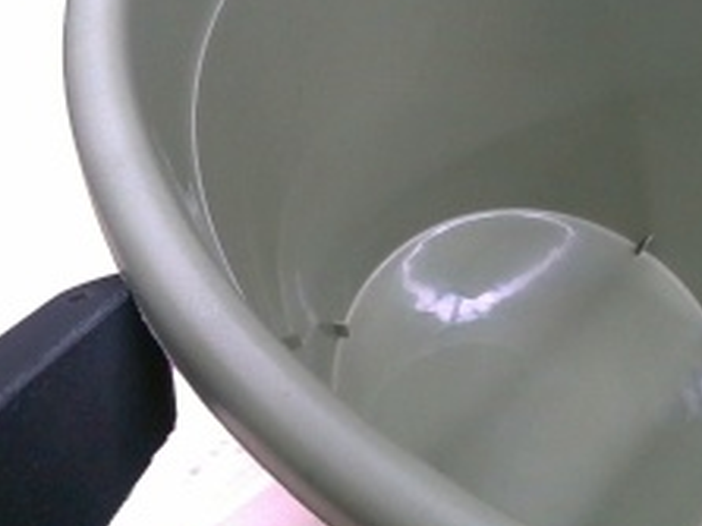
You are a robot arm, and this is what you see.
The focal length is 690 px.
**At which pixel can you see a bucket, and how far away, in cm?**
column 561, row 184, 19.7 cm

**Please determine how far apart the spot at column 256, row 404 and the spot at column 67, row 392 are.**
~1.8 cm.

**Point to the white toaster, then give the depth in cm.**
No white toaster in this image.

